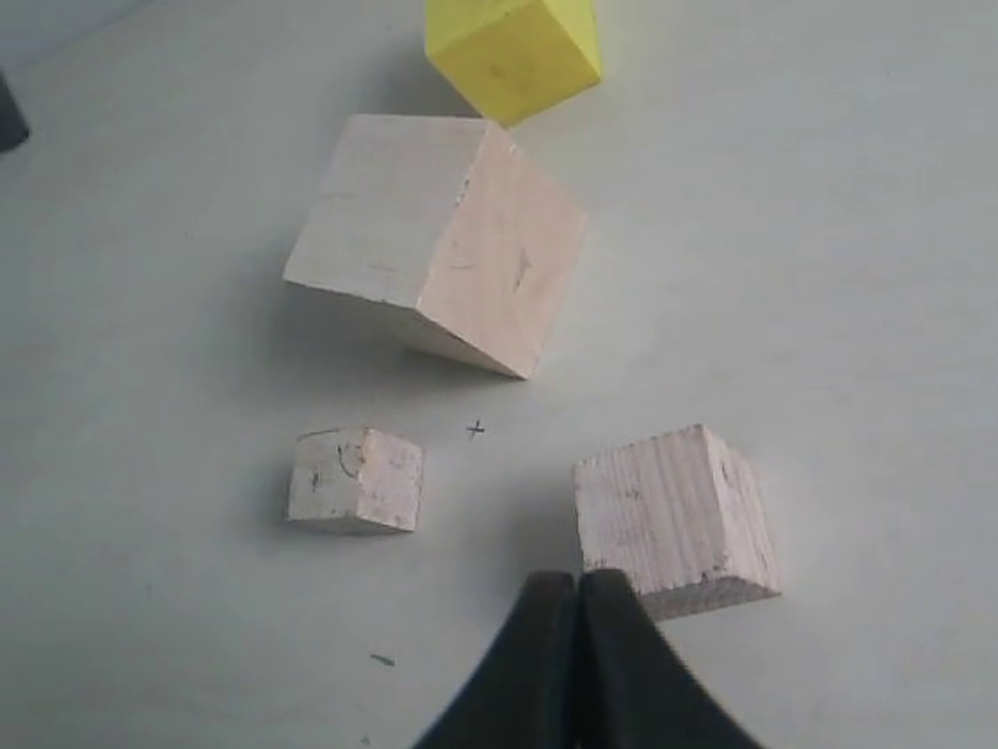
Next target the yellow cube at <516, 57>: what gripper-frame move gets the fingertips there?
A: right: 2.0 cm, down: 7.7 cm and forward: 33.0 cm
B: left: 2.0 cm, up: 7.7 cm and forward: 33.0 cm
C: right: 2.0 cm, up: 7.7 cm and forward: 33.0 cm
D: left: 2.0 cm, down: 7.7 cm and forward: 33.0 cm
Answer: B
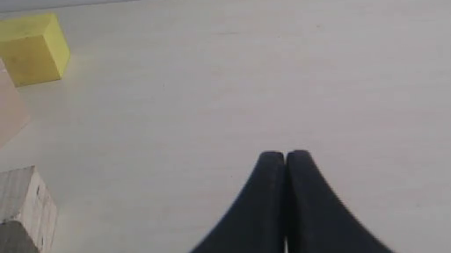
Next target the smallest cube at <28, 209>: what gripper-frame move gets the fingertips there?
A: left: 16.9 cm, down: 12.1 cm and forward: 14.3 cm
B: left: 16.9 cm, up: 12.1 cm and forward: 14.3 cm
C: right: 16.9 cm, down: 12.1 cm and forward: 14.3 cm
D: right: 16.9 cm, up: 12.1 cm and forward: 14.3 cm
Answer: A
